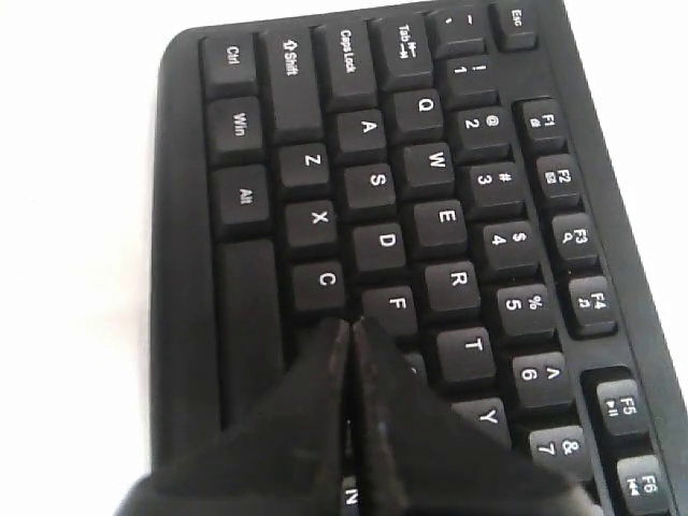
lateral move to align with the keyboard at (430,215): right: 25 millimeters
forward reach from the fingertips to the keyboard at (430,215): 49 millimeters
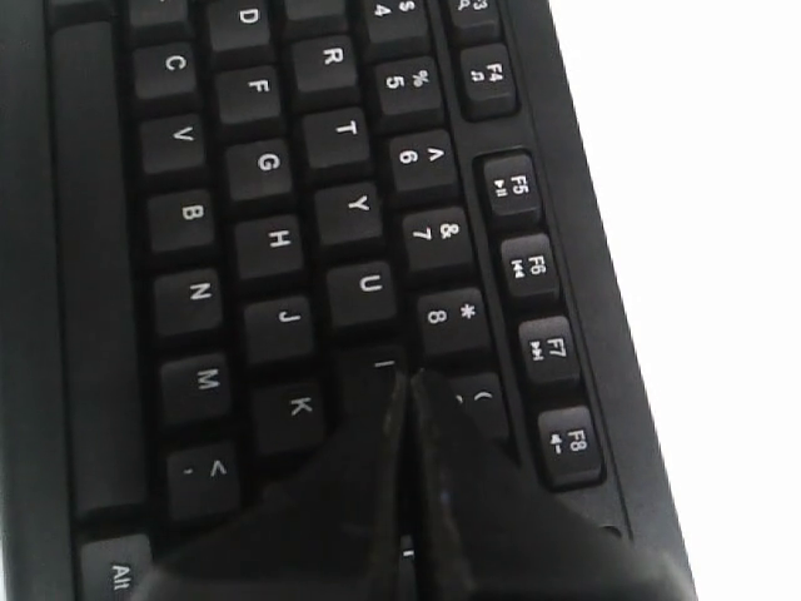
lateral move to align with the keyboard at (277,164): left: 30 millimeters
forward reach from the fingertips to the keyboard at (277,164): 44 millimeters
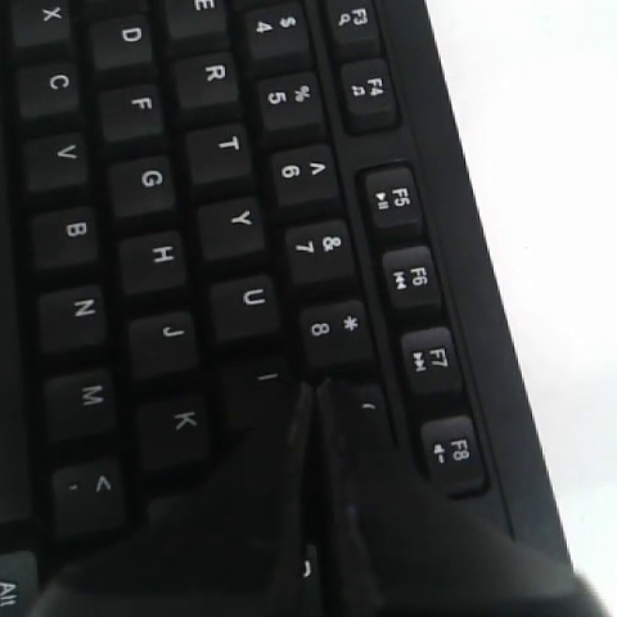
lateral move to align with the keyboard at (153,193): left: 36 millimeters
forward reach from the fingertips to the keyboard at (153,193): 46 millimeters
